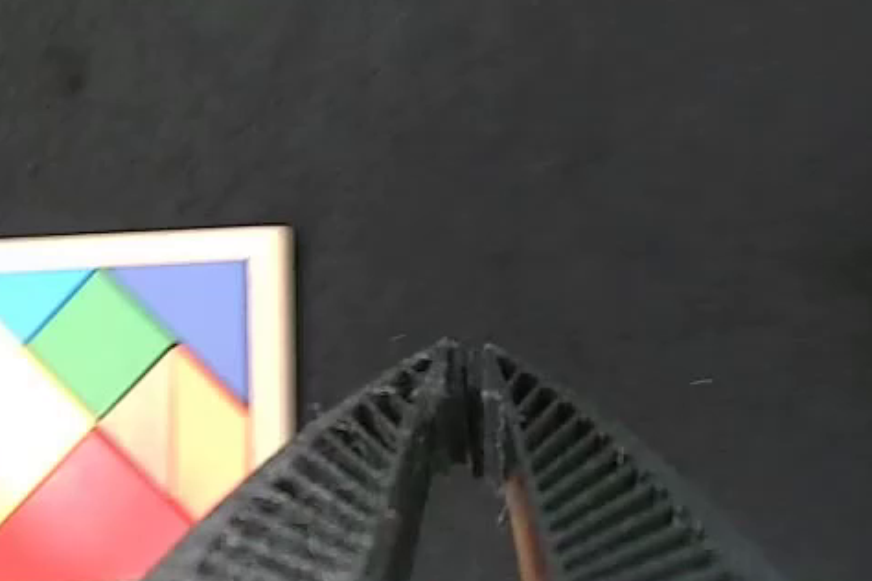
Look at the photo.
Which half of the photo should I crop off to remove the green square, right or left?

left

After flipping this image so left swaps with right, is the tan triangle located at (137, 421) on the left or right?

right

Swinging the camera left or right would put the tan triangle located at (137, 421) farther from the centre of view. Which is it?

right

